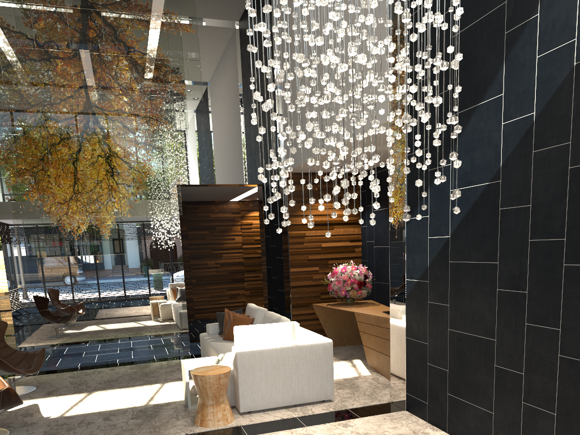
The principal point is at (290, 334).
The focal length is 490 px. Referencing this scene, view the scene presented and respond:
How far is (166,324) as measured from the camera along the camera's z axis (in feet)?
28.7

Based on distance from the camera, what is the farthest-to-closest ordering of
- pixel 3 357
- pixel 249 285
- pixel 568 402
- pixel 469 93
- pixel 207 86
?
pixel 249 285 → pixel 207 86 → pixel 3 357 → pixel 469 93 → pixel 568 402

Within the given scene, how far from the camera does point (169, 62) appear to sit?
7276 millimetres

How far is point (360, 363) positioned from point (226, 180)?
425 cm

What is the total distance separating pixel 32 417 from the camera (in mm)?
5133

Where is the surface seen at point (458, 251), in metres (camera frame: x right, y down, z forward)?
(1.33, -0.65, 3.85)

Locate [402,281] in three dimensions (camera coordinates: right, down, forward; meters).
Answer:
(1.08, -0.51, 4.68)

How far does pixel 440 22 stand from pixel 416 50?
1142 millimetres

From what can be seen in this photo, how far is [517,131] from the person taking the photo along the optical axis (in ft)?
10.4

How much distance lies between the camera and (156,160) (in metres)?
7.43

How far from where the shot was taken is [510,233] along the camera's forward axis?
3.32 m

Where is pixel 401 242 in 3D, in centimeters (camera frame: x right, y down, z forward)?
(106, -87, 462)

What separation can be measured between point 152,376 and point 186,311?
2.42 meters

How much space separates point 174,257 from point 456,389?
236 inches

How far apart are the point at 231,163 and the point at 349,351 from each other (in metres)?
3.99

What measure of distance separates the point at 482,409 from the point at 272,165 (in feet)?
7.87

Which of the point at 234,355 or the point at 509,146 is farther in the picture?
the point at 234,355

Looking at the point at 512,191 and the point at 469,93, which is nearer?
the point at 512,191

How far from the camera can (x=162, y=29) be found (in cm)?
718

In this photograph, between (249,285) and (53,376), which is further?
(249,285)

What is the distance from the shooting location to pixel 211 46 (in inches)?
326

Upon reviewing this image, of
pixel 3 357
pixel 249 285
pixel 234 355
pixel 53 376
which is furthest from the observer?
pixel 249 285

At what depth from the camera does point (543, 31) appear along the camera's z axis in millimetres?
2913
